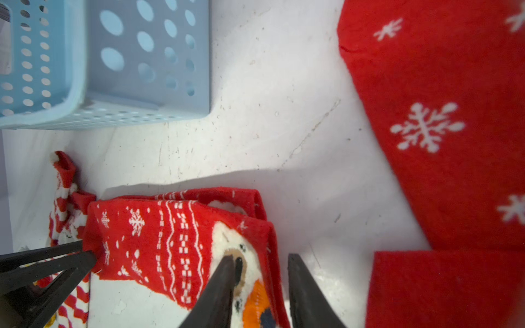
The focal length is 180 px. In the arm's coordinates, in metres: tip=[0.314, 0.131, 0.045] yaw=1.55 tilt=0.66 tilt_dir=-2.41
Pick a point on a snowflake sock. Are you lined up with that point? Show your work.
Snowflake sock: at (159, 240)
Spot straight below the gripper: (260, 265)
Gap right in the image ~ -0.099 m
Gap up in the image ~ -0.012 m, after correcting for the viewing angle (in raw pixels, the point is above the landing spot)
Image right, in the arm's axes = (cos(yaw), sin(yaw)) = (cos(1.55), sin(1.55)) = (0.021, 1.000)
Image up, in the arm's axes = (-sin(yaw), cos(yaw)) = (-1.000, 0.021)
Move = gap right * image right + gap up * image up = -0.099 * (0.021, 1.000) + (-0.012) * (-1.000, 0.021) = (0.010, -0.099) m
Target = tip + move = (0.314, 0.131) + (0.010, -0.099) = (0.324, 0.032) m
Distance to move = sqrt(0.010**2 + (-0.099)**2) = 0.100 m
Lined up (within 0.02 m)? 0.100 >= 0.02, so no
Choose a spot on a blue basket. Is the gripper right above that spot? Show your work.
Blue basket: at (112, 63)
Spot straight below the gripper: (260, 265)
Gap right in the image ~ -0.052 m
Gap up in the image ~ 0.090 m
Image right, in the arm's axes = (cos(yaw), sin(yaw)) = (cos(1.55), sin(1.55)) = (0.021, 1.000)
Image up, in the arm's axes = (-sin(yaw), cos(yaw)) = (-1.000, 0.021)
Move = gap right * image right + gap up * image up = -0.052 * (0.021, 1.000) + 0.090 * (-1.000, 0.021) = (-0.091, -0.050) m
Target = tip + move = (0.314, 0.131) + (-0.091, -0.050) = (0.223, 0.081) m
Distance to move = sqrt((-0.091)**2 + (-0.050)**2) = 0.104 m
Lined up (within 0.02 m)? 0.104 >= 0.02, so no
